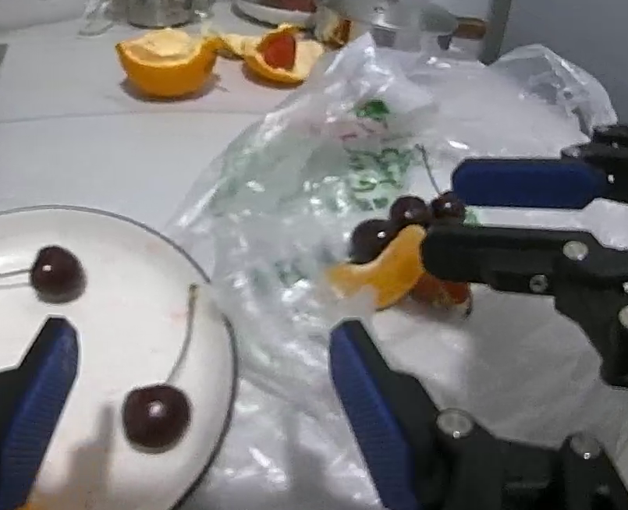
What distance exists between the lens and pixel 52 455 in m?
0.158

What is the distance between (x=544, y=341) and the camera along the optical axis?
25.9cm

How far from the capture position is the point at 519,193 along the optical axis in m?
0.163

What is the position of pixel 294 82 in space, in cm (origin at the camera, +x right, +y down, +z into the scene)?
(-1.5, -16.7, 44.3)

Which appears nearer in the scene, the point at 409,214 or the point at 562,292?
the point at 562,292

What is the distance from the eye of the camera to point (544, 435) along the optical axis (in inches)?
8.32

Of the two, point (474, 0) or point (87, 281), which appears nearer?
point (87, 281)

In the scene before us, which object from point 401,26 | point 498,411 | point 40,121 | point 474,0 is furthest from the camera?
point 474,0

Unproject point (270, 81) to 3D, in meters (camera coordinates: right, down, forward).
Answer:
(-0.038, -0.166, 0.438)

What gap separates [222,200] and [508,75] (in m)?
0.232

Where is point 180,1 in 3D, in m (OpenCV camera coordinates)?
(-0.152, -0.310, 0.509)

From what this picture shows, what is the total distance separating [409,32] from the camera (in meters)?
0.442

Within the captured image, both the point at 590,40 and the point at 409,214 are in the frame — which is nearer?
the point at 409,214

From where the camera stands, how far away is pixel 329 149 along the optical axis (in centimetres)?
33.3

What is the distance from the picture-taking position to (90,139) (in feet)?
1.084

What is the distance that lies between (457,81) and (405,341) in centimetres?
18.8

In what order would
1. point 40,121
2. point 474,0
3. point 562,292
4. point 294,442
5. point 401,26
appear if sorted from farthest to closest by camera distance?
point 474,0, point 401,26, point 40,121, point 294,442, point 562,292

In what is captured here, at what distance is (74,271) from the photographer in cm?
20.8

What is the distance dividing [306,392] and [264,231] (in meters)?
0.101

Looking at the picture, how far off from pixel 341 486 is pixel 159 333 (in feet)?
0.350

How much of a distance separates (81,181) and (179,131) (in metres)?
0.093

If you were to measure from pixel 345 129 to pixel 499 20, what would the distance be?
32.65 inches

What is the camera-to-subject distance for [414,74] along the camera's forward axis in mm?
296
